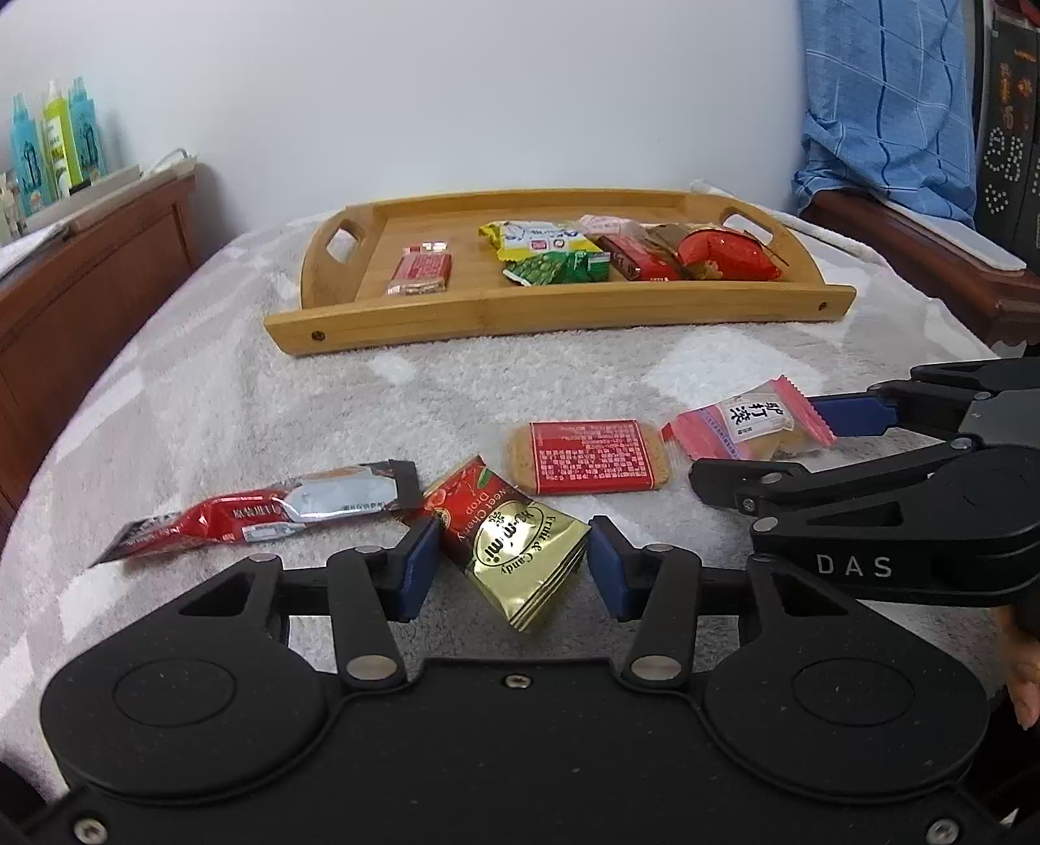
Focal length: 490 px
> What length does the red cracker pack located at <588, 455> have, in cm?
Looks like 6.8 cm.
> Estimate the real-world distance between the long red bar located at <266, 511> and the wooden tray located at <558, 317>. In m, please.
0.178 m
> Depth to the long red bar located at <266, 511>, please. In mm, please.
Estimated at 163 mm.
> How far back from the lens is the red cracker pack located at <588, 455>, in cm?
Its depth is about 19.6 cm.
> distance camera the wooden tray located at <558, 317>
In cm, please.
Estimated at 26.4 cm.
